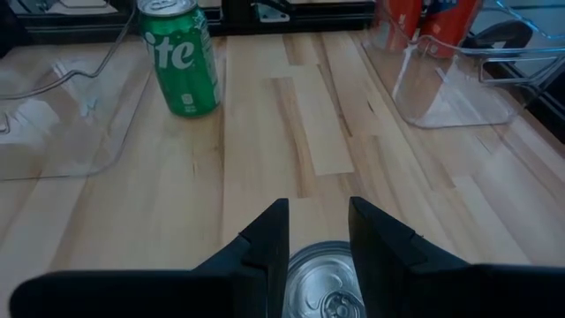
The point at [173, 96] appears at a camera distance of 32 cm.
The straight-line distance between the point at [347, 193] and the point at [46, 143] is 33 cm.
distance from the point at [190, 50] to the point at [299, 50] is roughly 22 cm
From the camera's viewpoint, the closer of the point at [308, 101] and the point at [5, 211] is the point at [5, 211].
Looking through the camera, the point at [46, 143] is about 32 cm away.
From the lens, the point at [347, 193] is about 28 cm away.
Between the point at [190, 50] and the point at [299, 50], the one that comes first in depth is the point at [190, 50].
